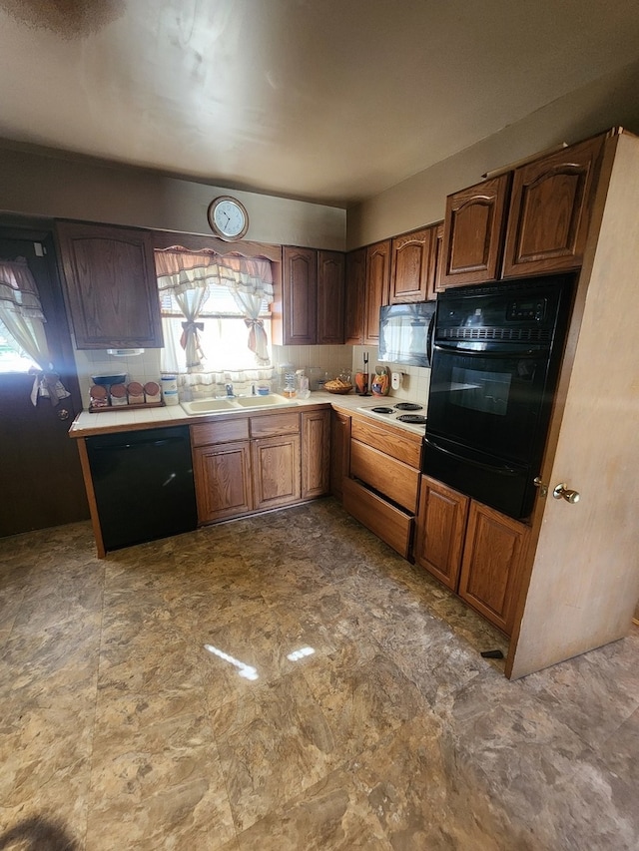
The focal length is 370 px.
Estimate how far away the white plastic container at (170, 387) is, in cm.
293.0
